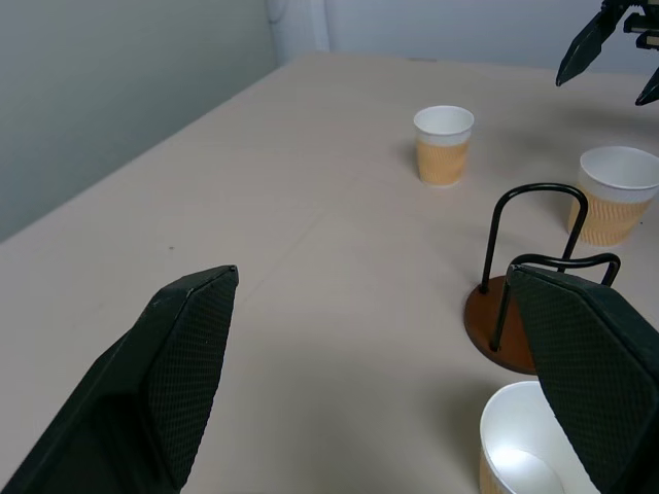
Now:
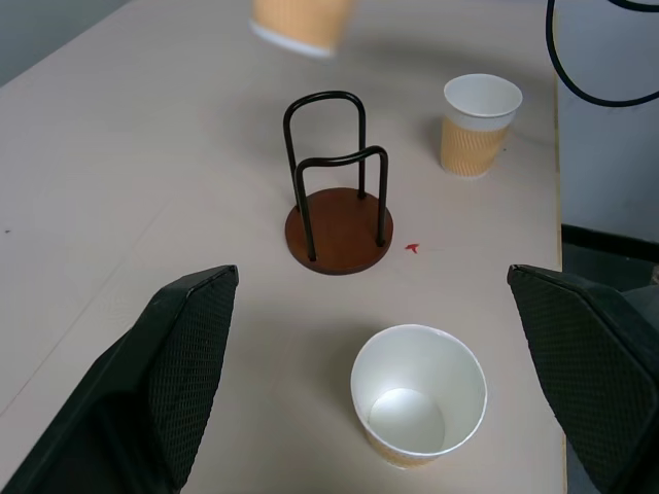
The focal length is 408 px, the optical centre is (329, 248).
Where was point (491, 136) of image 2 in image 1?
[631, 208]
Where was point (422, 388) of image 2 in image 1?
[544, 457]
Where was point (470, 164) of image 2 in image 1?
[602, 234]
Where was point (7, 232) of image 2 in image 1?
[169, 248]
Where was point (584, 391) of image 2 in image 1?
on the gripper
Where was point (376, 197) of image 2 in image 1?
hidden
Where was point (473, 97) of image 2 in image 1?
[611, 168]
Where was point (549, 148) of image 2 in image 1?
out of view
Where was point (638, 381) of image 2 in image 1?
on the gripper
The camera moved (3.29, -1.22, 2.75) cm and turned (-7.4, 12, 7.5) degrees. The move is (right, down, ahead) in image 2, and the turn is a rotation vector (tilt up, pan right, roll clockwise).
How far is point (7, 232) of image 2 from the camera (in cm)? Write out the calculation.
In image 1: (169, 248)
Lens distortion: too large to triangulate
Depth by eye ≈ 42.1 cm
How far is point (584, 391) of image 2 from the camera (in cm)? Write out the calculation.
In image 1: it moves with the camera, so can't triangulate
Depth by eye ≈ 7.3 cm
